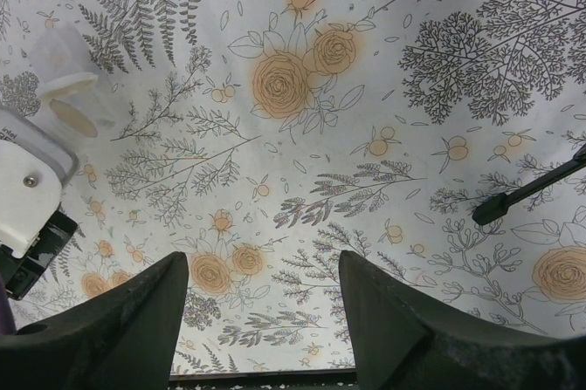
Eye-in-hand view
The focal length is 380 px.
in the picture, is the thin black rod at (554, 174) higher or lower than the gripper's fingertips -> higher
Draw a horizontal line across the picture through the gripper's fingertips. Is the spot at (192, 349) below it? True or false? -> true
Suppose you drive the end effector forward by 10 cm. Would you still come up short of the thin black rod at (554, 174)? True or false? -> false
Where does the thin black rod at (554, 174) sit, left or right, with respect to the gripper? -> right
